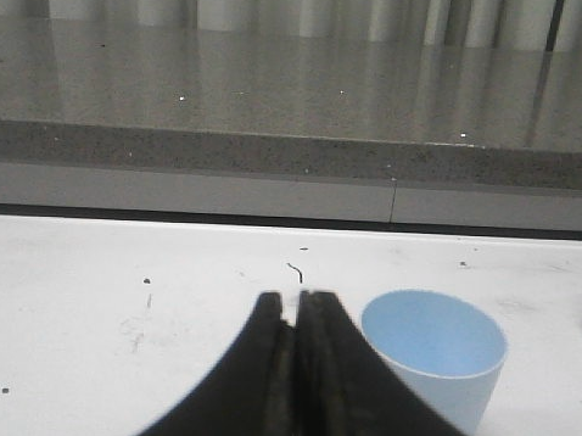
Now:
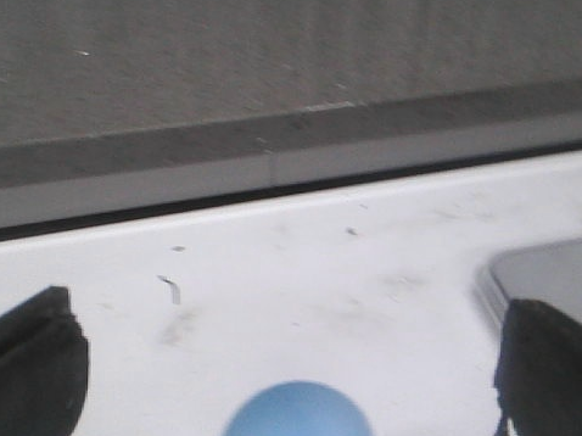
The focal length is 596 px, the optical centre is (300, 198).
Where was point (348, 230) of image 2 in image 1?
[462, 263]
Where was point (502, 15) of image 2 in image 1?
out of view
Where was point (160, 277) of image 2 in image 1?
[288, 264]
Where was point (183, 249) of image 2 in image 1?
[307, 249]
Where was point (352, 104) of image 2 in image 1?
[476, 147]
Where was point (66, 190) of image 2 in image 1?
[214, 183]
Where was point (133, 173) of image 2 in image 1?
[273, 178]
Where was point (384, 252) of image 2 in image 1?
[494, 281]
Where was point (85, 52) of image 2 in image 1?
[244, 93]
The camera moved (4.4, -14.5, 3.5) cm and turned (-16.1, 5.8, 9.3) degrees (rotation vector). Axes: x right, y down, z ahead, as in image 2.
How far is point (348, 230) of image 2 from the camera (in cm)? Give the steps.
Same point in image 1: (462, 263)
Lens distortion: small
Corrected for the turn = (462, 263) rotated by (16.1, -5.8, -9.3) degrees = (395, 73)
Disparity in y = 73 - 230 = -157 px
Pixels from centre = 73 - 198 = -125 px
Depth = (focal length · move down - pixels from centre · move ahead) / disparity = (596 · (-14.5) - (-125) · 3.5) / (-157) = (-8642 - (-437.5)) / (-157) = -8204.5 / (-157) = 52.3 cm
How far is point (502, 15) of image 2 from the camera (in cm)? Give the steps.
Same point in image 1: out of view, so can't triangulate
Estimated depth ≈ 63.0 cm
